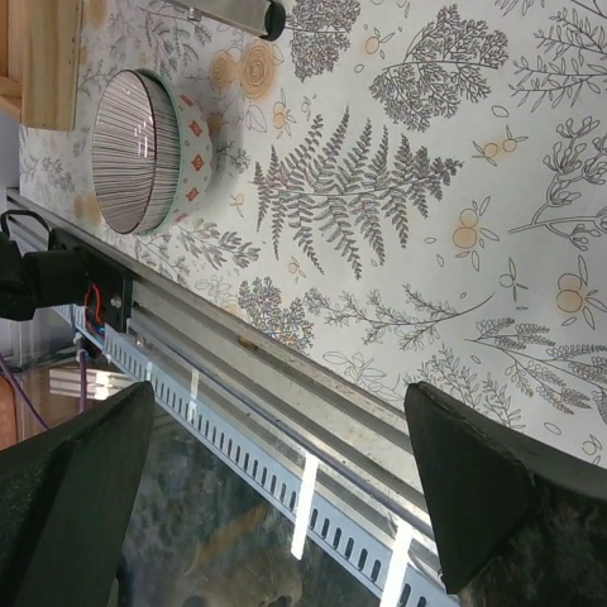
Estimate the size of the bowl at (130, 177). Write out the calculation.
Physical size ≈ 10.8 cm
Edges: (152, 72), (152, 230)
Apparent size = 230 − 72 = 158 px
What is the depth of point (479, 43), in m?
0.235
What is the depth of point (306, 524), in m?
0.368
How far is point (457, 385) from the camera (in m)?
0.267
